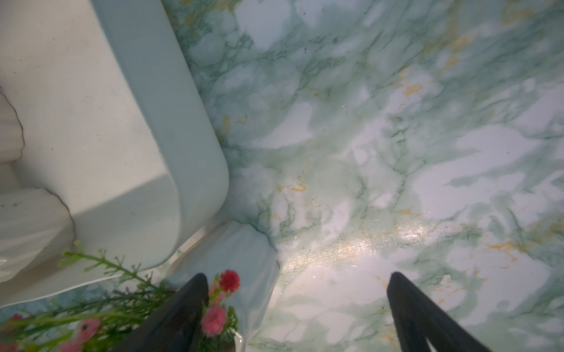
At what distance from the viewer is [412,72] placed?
0.151m

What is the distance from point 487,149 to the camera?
151 millimetres

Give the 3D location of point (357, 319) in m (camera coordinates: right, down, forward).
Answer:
(0.066, 0.141, 0.202)

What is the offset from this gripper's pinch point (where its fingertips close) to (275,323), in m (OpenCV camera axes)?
(-0.020, 0.110, 0.129)

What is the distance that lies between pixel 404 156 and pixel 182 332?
0.586 feet

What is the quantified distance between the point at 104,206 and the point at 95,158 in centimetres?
5.5

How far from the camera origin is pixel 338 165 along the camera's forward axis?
0.577ft

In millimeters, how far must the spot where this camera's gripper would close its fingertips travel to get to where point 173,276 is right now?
97

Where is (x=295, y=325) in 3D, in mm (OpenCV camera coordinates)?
(4, 159, 219)

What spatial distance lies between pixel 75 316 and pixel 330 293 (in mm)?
187

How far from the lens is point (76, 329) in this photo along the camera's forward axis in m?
0.088

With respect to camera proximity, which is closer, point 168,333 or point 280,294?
point 168,333

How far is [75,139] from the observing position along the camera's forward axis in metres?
0.228

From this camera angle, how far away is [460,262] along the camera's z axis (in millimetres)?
171

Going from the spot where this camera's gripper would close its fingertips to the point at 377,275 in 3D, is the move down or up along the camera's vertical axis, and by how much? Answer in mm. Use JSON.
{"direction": "down", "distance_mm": 41}

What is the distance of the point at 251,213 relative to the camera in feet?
0.666

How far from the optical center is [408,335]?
78mm

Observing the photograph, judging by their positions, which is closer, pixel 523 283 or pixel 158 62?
pixel 158 62

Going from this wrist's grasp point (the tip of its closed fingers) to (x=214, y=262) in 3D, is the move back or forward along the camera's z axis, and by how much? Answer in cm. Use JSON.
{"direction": "forward", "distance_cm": 5.6}

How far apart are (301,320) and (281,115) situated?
0.204m

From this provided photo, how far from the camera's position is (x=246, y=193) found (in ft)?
0.654

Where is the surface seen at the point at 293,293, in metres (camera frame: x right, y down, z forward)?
(0.001, 0.121, 0.211)

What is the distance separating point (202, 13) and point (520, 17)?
0.239 m

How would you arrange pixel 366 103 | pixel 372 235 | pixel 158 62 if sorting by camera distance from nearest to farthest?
pixel 158 62 → pixel 366 103 → pixel 372 235

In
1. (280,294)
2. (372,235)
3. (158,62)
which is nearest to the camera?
(158,62)

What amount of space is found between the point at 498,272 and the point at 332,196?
150 millimetres

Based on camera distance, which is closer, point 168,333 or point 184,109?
point 168,333
